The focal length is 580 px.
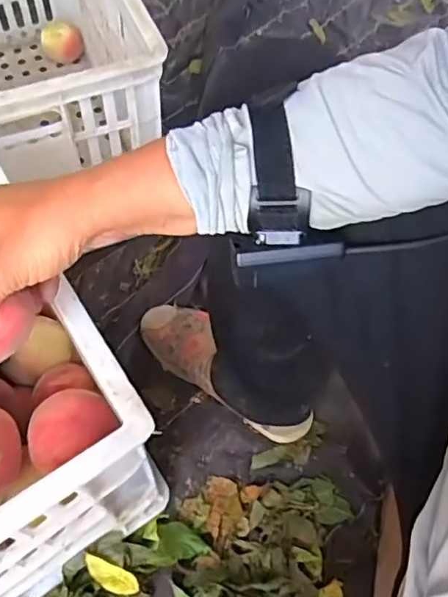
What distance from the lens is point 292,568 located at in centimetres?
65.8

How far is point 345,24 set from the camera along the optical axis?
1.135m

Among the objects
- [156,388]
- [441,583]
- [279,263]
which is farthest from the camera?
[156,388]

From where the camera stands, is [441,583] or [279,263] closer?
[441,583]

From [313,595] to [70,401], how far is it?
1.221 ft

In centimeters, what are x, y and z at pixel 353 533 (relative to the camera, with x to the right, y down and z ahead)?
(14.6, 26.4, 67.2)

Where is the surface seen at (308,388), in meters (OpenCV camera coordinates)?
(0.093, 0.099, 0.651)

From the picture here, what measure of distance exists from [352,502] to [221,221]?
468 mm

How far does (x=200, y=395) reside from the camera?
0.763m

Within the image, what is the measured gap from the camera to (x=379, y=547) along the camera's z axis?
0.674m

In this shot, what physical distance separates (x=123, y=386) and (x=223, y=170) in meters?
0.189

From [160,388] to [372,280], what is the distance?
43.4 cm

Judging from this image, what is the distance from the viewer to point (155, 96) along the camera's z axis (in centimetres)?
65.5

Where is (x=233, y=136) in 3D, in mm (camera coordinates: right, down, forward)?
(5, -89, 309)

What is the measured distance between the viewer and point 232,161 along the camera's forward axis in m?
0.309

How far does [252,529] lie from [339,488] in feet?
0.371

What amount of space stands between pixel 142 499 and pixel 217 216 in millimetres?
398

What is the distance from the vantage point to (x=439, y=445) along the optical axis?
0.410 metres

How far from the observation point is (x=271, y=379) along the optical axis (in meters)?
0.635

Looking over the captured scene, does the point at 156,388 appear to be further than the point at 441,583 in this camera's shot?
Yes

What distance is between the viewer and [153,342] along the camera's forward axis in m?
0.775

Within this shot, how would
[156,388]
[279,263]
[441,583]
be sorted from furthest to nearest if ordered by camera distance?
[156,388], [279,263], [441,583]
